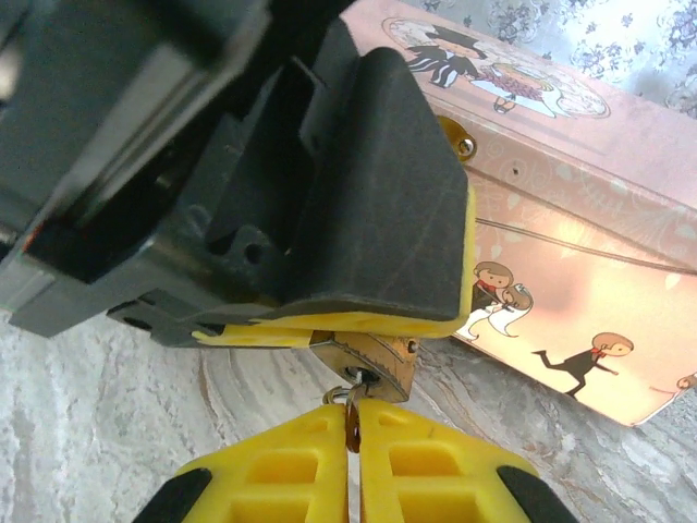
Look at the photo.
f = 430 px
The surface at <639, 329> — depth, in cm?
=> About 15 centimetres.
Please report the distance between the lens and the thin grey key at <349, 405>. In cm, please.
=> About 9 centimetres.
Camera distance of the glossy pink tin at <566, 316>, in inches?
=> About 6 inches.
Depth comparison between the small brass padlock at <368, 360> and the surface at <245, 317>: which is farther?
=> The small brass padlock at <368, 360>.
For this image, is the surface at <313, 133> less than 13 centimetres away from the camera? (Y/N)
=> Y.
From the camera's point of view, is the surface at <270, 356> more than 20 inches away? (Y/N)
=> N.
